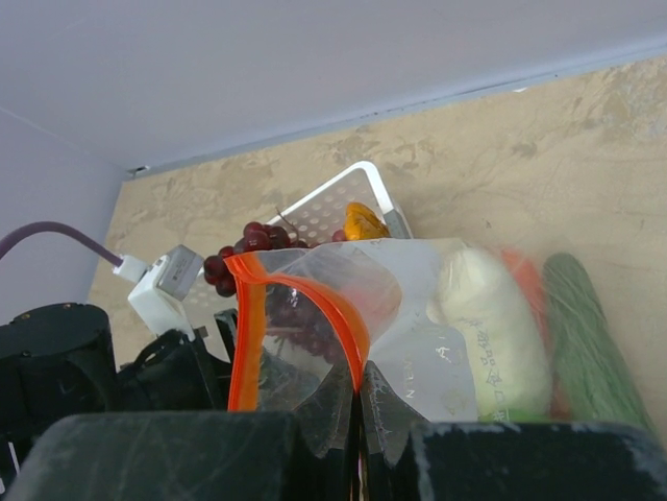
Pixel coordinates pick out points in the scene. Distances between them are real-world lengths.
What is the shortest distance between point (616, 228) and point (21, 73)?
2.353 ft

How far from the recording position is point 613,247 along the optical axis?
0.34 meters

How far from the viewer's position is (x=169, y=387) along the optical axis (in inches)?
12.94

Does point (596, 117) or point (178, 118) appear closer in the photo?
point (596, 117)

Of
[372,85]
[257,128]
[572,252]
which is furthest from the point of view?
[257,128]

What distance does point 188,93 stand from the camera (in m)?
0.59

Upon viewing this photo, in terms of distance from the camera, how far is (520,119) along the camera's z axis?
422 millimetres

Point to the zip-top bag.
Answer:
(434, 313)

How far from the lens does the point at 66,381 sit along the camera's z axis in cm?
27.2

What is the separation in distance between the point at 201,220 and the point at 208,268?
0.27 m

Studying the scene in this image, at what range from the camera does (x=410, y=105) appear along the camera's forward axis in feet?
1.66

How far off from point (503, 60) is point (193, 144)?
478mm

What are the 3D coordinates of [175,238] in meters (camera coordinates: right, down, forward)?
(-0.232, -0.018, 0.684)

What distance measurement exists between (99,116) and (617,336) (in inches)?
28.10

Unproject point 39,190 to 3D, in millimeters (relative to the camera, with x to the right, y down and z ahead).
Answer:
(-470, -96, 751)

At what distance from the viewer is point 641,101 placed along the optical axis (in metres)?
0.36

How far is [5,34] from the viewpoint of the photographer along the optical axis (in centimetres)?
54.1

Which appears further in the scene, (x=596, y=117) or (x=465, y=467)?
(x=596, y=117)
